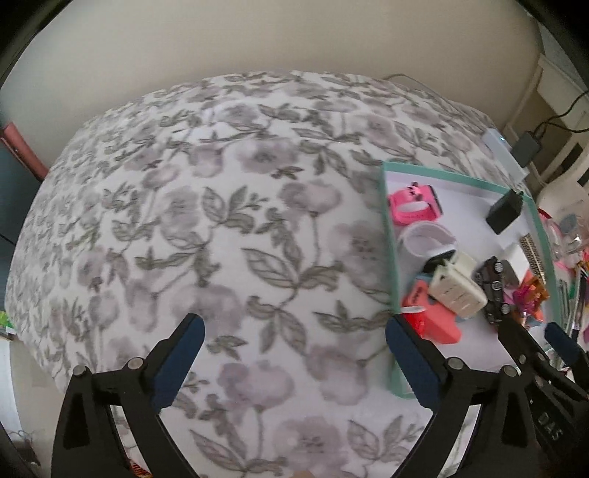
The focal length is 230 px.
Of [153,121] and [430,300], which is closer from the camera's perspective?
[430,300]

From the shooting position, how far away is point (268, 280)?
8.07 inches

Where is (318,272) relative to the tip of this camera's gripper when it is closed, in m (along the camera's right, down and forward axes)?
(0.023, -0.017, 0.075)

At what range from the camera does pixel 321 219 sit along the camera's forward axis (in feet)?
0.74

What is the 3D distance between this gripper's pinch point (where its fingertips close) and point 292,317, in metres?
0.07

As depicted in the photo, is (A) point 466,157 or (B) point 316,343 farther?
(A) point 466,157

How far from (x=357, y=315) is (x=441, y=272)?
0.278 feet

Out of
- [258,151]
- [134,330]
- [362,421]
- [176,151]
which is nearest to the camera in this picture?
[362,421]

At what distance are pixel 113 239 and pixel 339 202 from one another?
0.955ft

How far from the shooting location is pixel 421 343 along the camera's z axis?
3.06 inches

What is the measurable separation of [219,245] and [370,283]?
0.15m

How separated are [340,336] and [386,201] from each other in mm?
131

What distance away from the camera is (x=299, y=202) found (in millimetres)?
234

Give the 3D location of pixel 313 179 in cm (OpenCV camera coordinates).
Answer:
(2.2, -8.3, 24.4)

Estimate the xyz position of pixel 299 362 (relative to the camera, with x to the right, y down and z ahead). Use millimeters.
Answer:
(5, 93, 176)

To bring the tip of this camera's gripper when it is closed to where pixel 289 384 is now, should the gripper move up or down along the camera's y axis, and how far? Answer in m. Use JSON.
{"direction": "down", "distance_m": 0.077}

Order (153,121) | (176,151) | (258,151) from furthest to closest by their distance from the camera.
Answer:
(153,121) > (176,151) > (258,151)

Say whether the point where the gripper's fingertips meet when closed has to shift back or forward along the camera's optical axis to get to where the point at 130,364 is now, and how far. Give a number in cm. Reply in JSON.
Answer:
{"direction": "back", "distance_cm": 7.0}

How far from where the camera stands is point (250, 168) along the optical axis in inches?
10.06

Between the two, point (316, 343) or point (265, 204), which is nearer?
point (316, 343)

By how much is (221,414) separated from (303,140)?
30.7cm

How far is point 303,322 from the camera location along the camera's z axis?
0.621 feet

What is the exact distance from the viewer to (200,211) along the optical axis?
0.779 feet

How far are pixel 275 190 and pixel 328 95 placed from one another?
22.3cm

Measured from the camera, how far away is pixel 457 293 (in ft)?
0.48

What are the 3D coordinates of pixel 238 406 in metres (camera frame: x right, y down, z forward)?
(-0.049, 0.136, 0.162)

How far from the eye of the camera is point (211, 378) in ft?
0.56
